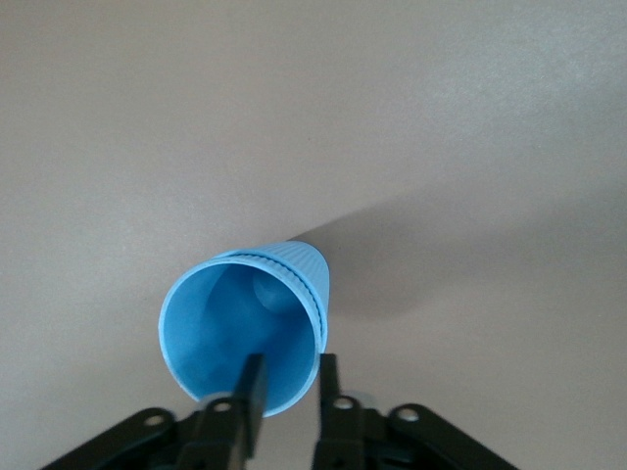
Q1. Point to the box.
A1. I don't see the box anywhere in the frame.

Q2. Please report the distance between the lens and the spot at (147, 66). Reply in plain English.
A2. The depth is 0.287 m.

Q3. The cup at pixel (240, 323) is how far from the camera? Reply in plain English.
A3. Around 0.234 m.

